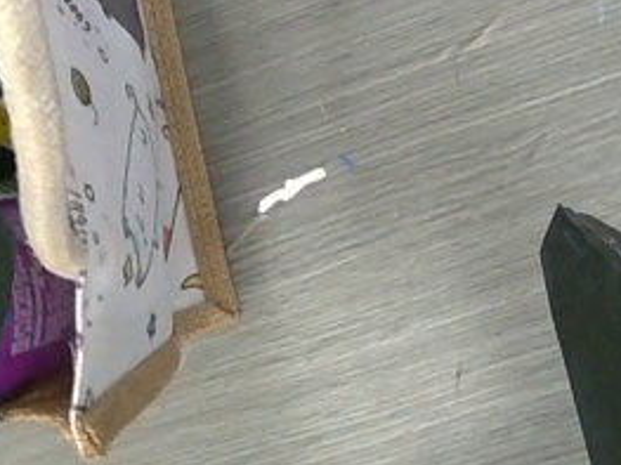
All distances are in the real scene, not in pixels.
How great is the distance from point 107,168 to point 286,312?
129mm

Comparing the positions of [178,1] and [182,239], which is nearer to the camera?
[182,239]

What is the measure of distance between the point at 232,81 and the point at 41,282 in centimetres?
15.7

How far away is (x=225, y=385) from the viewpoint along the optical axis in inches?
15.44

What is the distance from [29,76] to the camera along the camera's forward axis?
17.1 cm

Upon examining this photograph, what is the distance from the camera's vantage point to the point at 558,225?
0.144 m

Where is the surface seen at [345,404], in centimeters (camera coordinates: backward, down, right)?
(-38.4, 6.8, 1.4)

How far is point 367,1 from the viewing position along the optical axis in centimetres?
36.5

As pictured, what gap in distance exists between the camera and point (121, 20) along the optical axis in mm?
328

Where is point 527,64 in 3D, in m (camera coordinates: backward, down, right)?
(-0.358, -0.065, 0.084)

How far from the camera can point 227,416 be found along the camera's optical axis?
0.393m

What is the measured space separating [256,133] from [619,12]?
15.0 cm

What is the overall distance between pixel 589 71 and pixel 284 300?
151 millimetres

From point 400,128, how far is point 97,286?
0.158 m

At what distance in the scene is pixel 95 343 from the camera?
0.826 feet

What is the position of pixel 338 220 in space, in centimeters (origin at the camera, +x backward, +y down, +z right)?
(-37.7, -0.5, 1.1)

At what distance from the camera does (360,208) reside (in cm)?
37.5

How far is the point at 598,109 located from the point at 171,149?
167 mm

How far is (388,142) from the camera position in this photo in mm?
370
